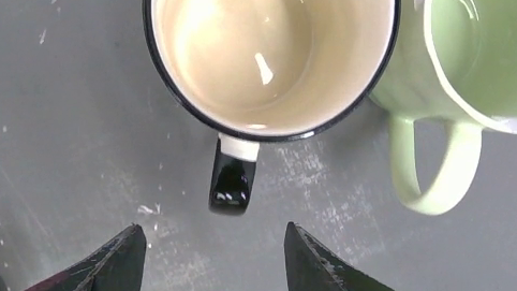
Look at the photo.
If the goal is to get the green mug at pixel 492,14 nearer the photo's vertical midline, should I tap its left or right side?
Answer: right
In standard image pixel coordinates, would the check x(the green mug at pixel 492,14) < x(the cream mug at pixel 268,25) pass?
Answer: no
